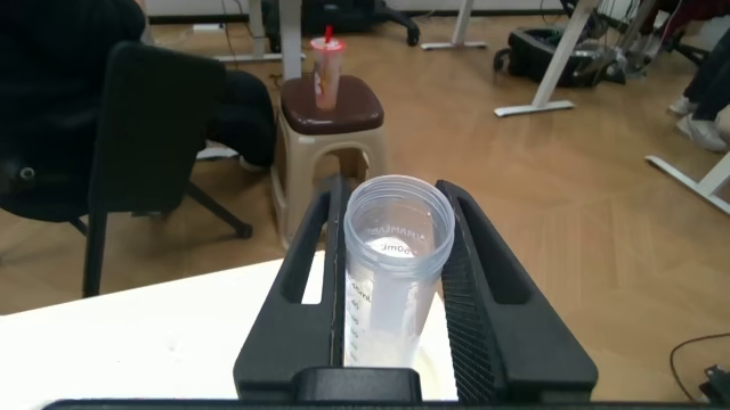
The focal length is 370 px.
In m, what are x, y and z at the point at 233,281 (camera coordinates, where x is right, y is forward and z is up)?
(-0.123, 0.351, -0.069)

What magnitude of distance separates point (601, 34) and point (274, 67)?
2.183 m

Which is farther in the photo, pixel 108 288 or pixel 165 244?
pixel 165 244

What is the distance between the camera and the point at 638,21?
8.616ft

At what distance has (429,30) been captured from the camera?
2.936 metres

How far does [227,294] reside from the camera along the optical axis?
342mm

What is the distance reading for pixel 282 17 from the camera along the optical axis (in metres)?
1.284

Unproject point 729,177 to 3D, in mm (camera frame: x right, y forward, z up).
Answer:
(1600, 1598, 140)

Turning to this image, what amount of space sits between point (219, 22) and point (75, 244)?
6.913ft

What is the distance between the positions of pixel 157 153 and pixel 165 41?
2.130 m

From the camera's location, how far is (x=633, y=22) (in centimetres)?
264.2

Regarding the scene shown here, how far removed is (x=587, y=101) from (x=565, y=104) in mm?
238

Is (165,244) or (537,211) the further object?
(537,211)

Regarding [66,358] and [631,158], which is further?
[631,158]

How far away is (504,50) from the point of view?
8.483 feet

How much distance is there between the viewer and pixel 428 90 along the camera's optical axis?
2.198 meters

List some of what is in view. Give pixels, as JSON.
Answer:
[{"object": "empty clear tube", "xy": [392, 268]}]

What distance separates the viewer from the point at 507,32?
306.4cm
